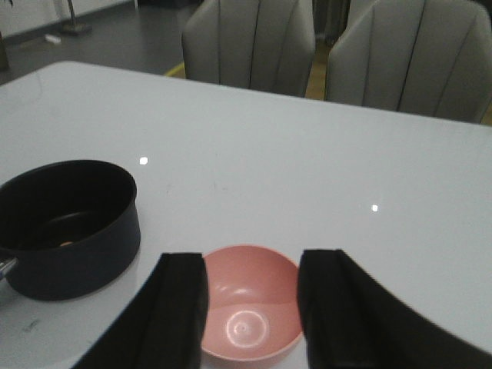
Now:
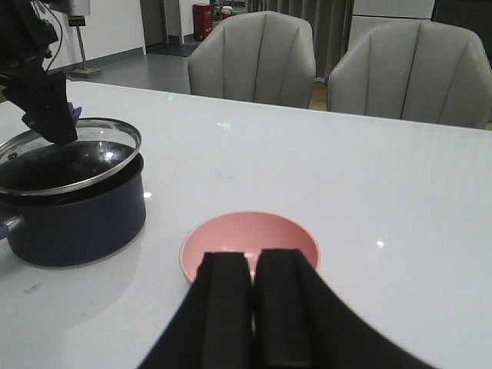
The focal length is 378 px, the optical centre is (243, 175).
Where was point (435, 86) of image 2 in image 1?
[438, 65]
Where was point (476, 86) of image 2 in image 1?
[480, 67]
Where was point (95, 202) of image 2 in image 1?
[88, 244]
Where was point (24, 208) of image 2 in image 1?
[17, 252]
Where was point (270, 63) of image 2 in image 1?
[267, 36]
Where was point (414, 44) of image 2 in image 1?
[419, 18]
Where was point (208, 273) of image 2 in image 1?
on the gripper
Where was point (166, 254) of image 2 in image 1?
hidden
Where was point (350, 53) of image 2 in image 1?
[351, 27]
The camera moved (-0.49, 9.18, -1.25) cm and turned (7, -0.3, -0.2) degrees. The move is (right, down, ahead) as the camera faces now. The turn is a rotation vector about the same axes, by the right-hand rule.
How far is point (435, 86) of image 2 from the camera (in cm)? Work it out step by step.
Same point in image 1: (438, 65)
Lens distortion: small
With the camera's turn undone = (438, 65) rotated by (-7, 0.3, 0.2) degrees = (435, 114)
Parallax in y = 114 - 86 = 28 px
Pixels from centre = 114 - 175 = -61 px
Depth = (focal length * move down - pixels from centre * move ahead) / parallax = (378 * 9.18 - (-61) * (-1.25)) / 28 = (3470.04 - 76.25) / 28 = 3393.79 / 28 = 121.2 cm
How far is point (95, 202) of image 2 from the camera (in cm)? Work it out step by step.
Same point in image 1: (88, 244)
Lens distortion: small
With the camera's turn undone = (88, 244) rotated by (-7, 0.3, 0.2) degrees = (85, 292)
Parallax in y = 292 - 202 = 90 px
Pixels from centre = 292 - 175 = 117 px
Depth = (focal length * move down - pixels from centre * move ahead) / parallax = (378 * 9.18 - 117 * (-1.25)) / 90 = (3470.04 - (-146.25)) / 90 = 3616.29 / 90 = 40.2 cm
